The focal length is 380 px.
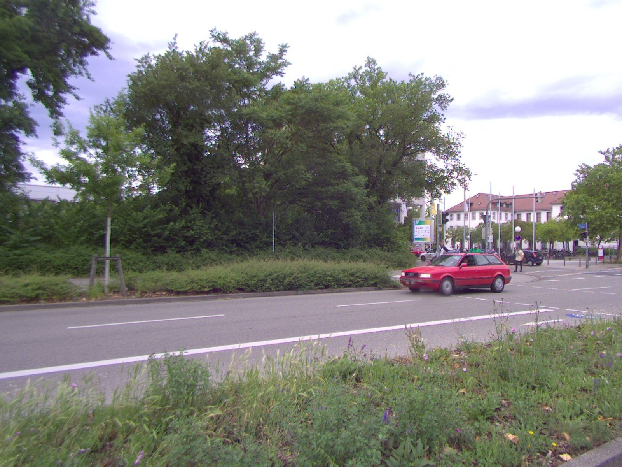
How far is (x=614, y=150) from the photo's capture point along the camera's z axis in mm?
38043

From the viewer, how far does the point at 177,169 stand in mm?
18577

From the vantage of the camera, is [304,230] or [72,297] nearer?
[72,297]

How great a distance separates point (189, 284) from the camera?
39.3ft

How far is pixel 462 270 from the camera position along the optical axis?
12924 mm

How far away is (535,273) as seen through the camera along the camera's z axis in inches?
868

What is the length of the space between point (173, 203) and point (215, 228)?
2629 millimetres

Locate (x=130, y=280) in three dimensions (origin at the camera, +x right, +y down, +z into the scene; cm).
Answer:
(-524, 131, 1140)

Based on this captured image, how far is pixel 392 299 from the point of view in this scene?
10911 mm

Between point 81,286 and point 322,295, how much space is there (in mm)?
7223

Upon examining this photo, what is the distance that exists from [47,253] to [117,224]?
2995 millimetres

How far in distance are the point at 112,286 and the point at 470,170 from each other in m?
28.6

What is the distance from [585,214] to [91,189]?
4193 cm

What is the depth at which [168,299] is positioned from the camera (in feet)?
35.3

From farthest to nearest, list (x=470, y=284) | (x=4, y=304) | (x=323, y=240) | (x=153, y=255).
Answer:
1. (x=323, y=240)
2. (x=153, y=255)
3. (x=470, y=284)
4. (x=4, y=304)

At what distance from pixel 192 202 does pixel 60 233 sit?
6132 mm

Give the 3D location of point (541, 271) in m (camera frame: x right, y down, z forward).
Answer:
(14.65, 2.35, 23.62)

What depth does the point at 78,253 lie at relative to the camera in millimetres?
15903

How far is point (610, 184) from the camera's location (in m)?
36.6

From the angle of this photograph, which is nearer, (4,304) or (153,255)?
(4,304)

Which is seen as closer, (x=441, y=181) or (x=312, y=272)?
(x=312, y=272)

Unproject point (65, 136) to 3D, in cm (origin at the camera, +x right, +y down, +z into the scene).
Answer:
(-667, -253, 1079)

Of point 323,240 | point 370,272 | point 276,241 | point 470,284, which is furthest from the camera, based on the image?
point 323,240
